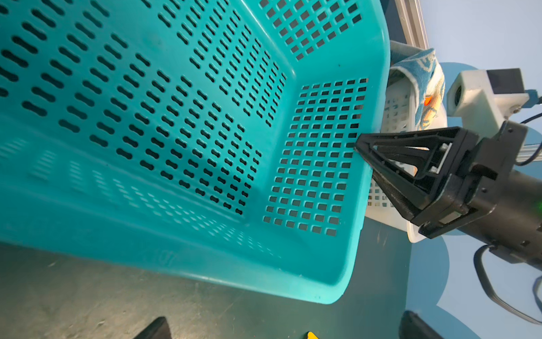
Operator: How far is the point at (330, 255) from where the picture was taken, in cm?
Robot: In this image, the depth of the point at (330, 255) is roughly 18.1 centimetres.
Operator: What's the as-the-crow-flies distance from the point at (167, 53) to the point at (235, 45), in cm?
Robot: The point at (167, 53) and the point at (235, 45) are 7.0 centimetres apart.
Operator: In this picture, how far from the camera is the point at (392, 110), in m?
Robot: The distance between the lens and the point at (392, 110) is 0.334 metres.
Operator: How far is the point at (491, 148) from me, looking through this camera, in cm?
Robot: Measured from the camera, the point at (491, 148) is 13.9 centimetres away.
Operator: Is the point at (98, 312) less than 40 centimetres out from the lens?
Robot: yes
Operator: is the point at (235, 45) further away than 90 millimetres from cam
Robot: yes
